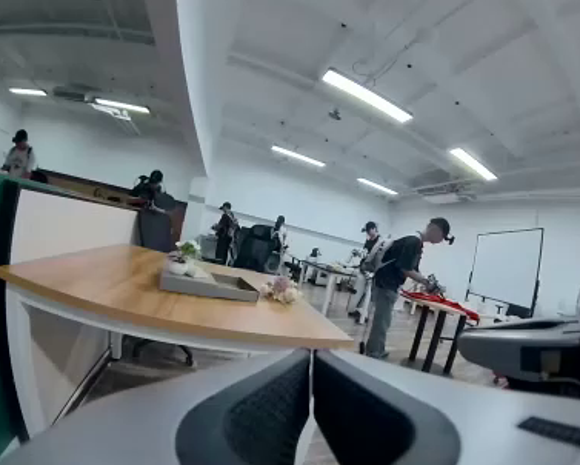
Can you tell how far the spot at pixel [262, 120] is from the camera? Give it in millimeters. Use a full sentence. The z-distance from the camera to the spot at pixel [262, 120] is 4759 mm.
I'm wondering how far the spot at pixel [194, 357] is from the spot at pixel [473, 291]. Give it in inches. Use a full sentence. The actual distance between the spot at pixel [473, 291] and the spot at pixel [194, 357] is close to 138.7 in.
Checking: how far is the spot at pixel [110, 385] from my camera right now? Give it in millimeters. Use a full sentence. The distance between the lens and the spot at pixel [110, 385] is 962 mm.
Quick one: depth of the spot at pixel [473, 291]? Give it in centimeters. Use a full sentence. The distance from the camera to the spot at pixel [473, 291] is 270.4 cm.
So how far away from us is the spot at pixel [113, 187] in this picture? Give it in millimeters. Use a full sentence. The camera is separated from the spot at pixel [113, 187] by 4577 mm.
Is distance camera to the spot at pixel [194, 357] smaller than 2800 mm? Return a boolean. true
